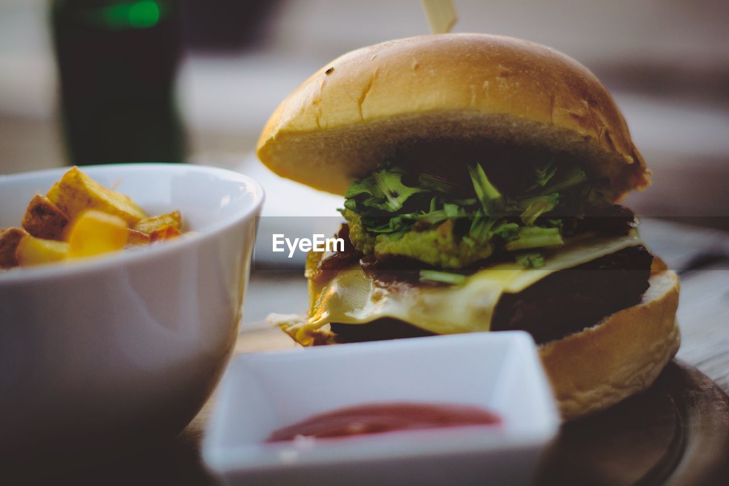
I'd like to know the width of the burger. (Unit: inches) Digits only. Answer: 3.8
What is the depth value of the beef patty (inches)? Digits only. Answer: 10.9
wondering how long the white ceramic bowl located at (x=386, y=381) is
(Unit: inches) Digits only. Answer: 3.1
